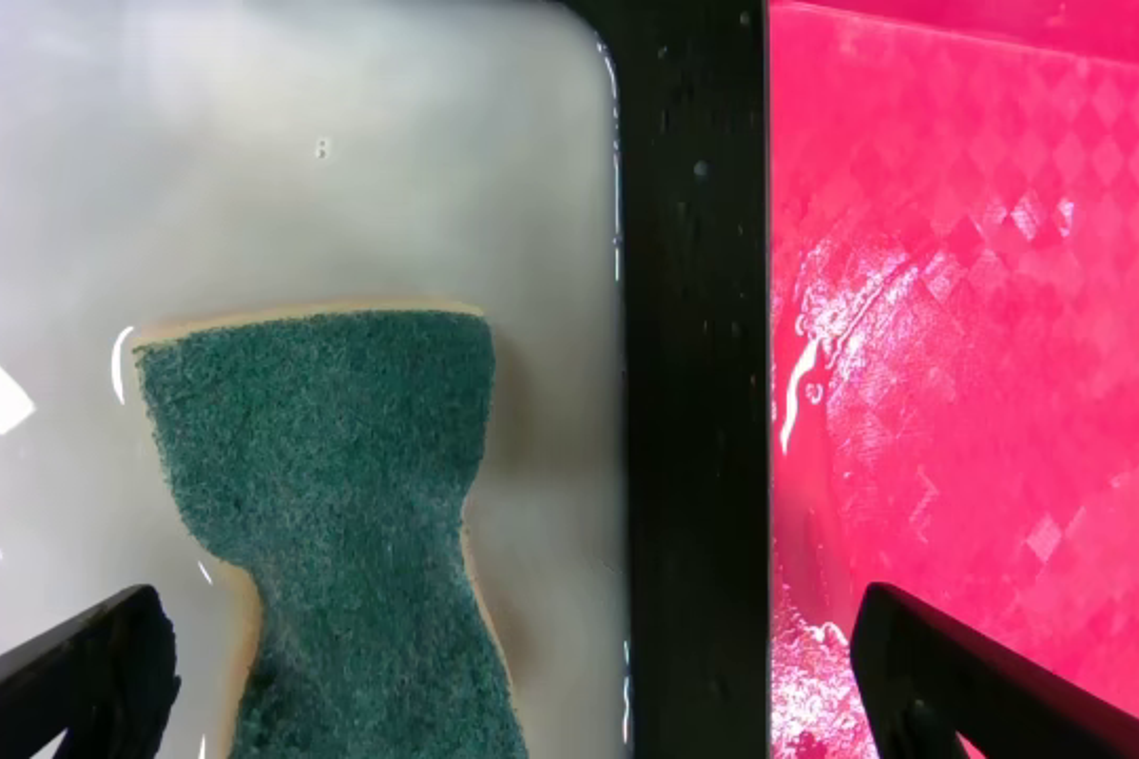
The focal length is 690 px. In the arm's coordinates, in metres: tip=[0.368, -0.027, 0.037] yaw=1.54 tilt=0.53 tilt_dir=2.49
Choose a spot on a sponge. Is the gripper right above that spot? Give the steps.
Sponge: at (344, 507)
Where the gripper would land: (434, 539)
Gap right in the image ≈ -0.019 m
Gap up in the image ≈ 0.013 m
Image right, in the arm's axes = (cos(yaw), sin(yaw)) = (cos(1.54), sin(1.54)) = (0.031, 1.000)
Image up, in the arm's axes = (-sin(yaw), cos(yaw)) = (-1.000, 0.031)
Move = gap right × image right + gap up × image up = -0.019 × (0.031, 1.000) + 0.013 × (-1.000, 0.031) = (-0.014, -0.019) m
New position = tip + move = (0.368, -0.027) + (-0.014, -0.019) = (0.354, -0.046) m
Length of the move = √((-0.014)² + (-0.019)²) = 0.024 m
Lined up (within 0.02 m)? 0.024 ≥ 0.02, so no
